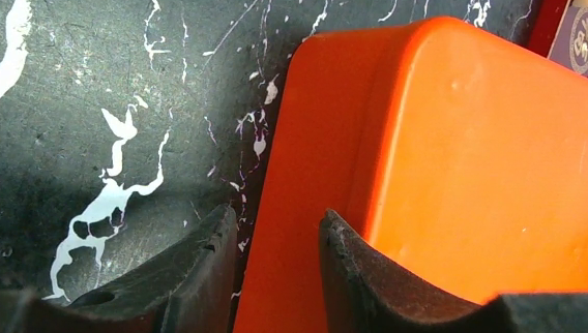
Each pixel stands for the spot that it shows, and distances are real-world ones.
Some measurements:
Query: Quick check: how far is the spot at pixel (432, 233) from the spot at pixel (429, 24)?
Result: Looks like 71 millimetres.
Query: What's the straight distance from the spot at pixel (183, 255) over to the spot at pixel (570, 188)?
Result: roughly 171 millimetres
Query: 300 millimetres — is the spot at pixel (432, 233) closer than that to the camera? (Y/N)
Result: Y
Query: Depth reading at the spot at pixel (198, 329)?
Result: The spot at pixel (198, 329) sits about 82 millimetres away.
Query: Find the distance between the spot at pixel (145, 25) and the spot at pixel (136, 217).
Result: About 66 millimetres, straight-line.
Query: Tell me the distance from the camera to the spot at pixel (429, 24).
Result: The camera is 148 millimetres from the spot at pixel (429, 24).
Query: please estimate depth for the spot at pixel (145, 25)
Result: 146 millimetres, roughly.
